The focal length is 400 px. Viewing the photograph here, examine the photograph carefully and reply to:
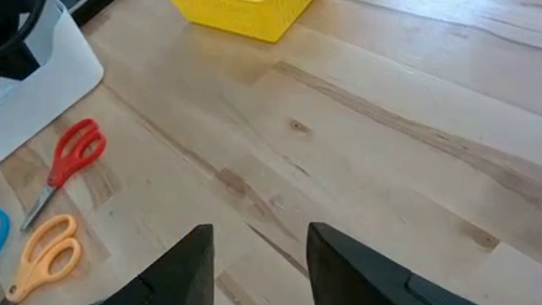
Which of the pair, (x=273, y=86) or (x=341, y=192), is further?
(x=273, y=86)

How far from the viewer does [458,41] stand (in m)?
0.331

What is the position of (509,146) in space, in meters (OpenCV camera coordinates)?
(0.148, -0.003, 0.268)

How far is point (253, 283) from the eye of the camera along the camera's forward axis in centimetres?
25.5

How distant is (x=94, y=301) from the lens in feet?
0.903

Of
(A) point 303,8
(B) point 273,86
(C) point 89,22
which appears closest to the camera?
(B) point 273,86

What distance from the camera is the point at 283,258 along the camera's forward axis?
26.0cm

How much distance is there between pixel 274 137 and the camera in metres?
0.323

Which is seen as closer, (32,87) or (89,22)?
(32,87)

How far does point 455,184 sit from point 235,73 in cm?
21.2

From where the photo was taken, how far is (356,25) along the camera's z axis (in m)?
0.374

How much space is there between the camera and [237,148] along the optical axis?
0.326 meters

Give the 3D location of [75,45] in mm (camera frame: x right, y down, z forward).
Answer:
(-196, -107, 390)

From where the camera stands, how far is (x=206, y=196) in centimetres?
30.6

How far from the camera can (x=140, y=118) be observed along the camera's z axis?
38.0 centimetres

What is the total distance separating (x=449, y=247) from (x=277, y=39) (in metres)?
0.238

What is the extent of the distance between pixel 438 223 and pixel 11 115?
38.7 cm

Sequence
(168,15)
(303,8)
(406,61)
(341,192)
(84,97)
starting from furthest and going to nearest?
(168,15)
(84,97)
(303,8)
(406,61)
(341,192)

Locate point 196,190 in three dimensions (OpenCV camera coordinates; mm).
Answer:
(-59, 30, 312)

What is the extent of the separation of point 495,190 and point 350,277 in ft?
0.675

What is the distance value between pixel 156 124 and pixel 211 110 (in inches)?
2.13

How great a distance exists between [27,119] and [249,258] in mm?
286

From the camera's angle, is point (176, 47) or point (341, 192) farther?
point (176, 47)
